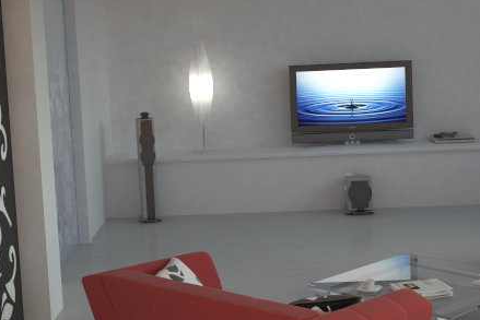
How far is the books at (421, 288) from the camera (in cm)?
638.7
